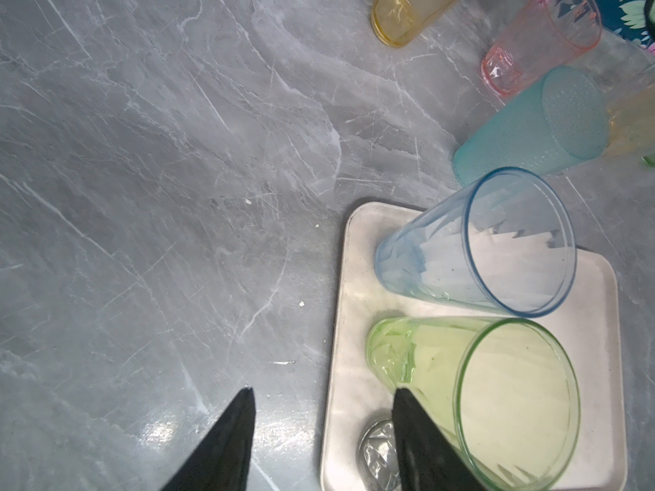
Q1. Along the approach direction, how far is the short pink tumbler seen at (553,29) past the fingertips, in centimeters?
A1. 27.9 centimeters

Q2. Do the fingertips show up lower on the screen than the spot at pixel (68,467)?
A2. No

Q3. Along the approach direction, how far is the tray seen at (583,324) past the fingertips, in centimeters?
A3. 21.0 centimeters

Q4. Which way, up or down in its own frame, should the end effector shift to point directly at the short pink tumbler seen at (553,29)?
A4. Up

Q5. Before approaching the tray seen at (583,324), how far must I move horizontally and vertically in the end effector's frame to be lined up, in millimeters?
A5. 336 millimeters to the right, then 153 millimeters down

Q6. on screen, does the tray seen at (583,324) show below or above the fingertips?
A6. Above

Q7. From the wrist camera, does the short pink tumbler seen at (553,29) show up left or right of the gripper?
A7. Right

